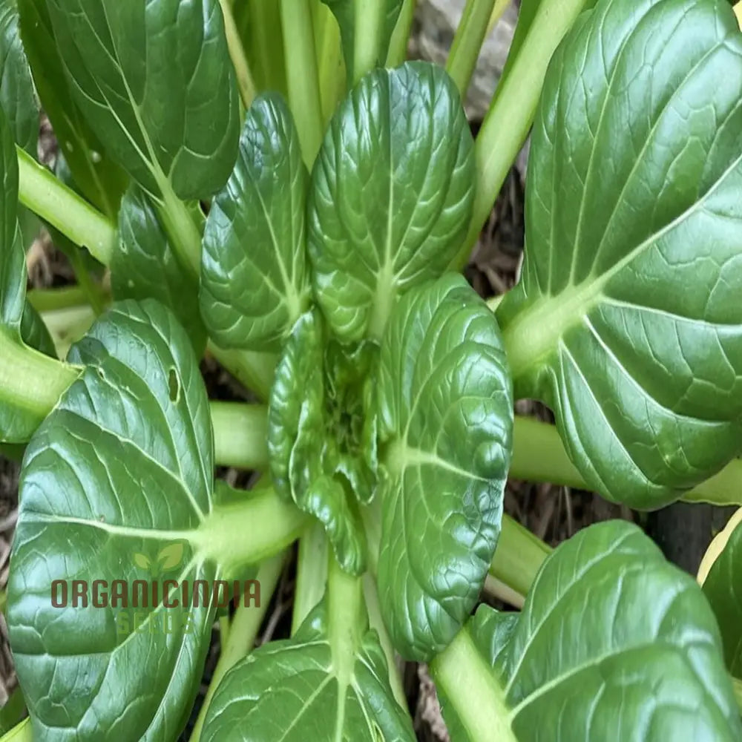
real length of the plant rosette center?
80 mm

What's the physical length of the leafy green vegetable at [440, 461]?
103 mm

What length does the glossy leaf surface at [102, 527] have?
115 mm

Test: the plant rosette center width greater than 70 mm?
no

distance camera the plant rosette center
429 mm

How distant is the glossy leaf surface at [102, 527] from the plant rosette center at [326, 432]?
98 mm

